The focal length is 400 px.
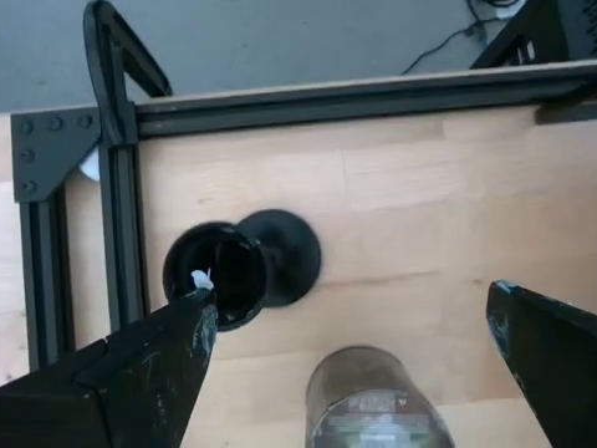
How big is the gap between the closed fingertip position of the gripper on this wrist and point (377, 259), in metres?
0.178

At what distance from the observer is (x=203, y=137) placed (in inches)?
11.42

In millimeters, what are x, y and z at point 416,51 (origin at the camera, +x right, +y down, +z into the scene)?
(350, -512, 1185)

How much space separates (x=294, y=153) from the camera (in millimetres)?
288

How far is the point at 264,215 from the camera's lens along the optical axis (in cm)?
28.3

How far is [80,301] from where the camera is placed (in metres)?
0.280

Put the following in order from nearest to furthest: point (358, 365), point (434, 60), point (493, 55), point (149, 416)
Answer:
point (149, 416)
point (358, 365)
point (493, 55)
point (434, 60)

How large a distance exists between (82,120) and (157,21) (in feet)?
3.739

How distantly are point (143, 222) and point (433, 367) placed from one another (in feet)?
0.741

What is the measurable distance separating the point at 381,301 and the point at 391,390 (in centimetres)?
8.9

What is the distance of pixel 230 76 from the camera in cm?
120.6

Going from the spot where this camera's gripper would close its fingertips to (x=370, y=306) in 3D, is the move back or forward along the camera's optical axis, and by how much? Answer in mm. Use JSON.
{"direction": "forward", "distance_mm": 171}

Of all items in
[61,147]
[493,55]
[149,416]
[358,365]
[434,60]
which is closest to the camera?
[149,416]

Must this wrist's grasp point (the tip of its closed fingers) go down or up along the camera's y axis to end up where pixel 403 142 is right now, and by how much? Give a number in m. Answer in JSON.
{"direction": "up", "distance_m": 0.079}

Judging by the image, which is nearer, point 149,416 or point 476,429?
point 149,416

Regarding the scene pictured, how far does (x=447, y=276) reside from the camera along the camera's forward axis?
280mm

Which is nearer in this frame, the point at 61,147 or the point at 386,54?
the point at 61,147

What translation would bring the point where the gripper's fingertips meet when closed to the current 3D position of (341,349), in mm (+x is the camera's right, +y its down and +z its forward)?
(16, 67, 169)

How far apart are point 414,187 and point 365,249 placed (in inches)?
2.25

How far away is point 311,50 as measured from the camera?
1.199m

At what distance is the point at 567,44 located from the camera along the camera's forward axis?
571mm

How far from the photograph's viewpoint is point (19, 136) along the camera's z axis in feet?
0.887

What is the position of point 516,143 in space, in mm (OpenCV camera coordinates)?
(158, -58, 285)

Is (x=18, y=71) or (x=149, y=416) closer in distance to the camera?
(x=149, y=416)

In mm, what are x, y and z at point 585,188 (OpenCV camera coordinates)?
(207, -26, 282)

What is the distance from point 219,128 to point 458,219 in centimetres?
18.1

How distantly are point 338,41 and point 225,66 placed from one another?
345 millimetres
